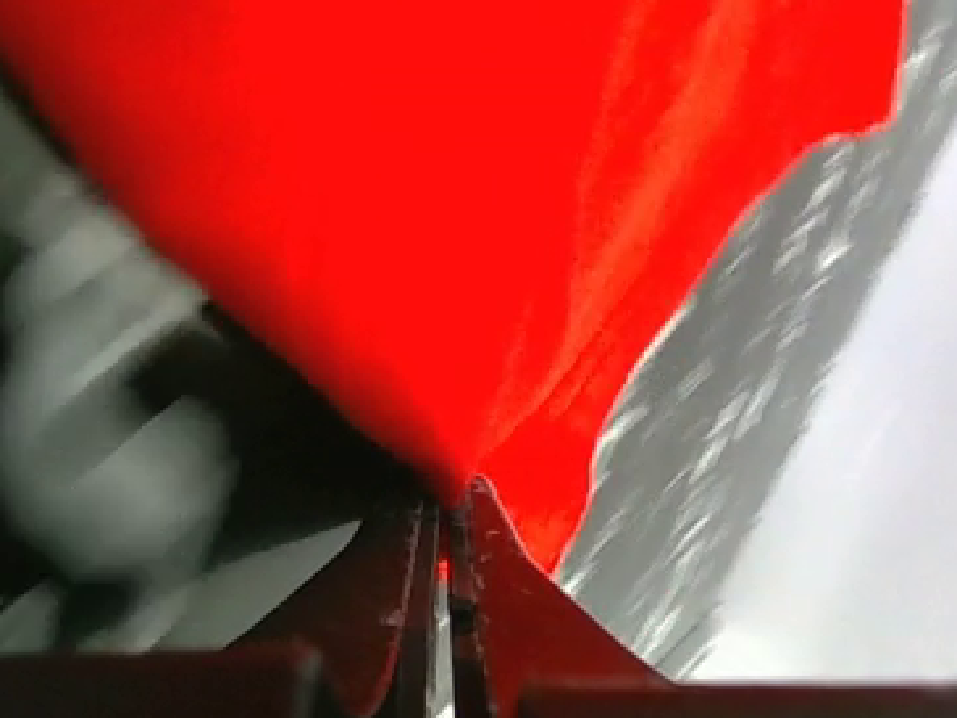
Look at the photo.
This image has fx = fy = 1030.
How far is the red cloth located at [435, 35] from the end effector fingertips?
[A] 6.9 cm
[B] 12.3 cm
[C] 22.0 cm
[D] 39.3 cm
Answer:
A
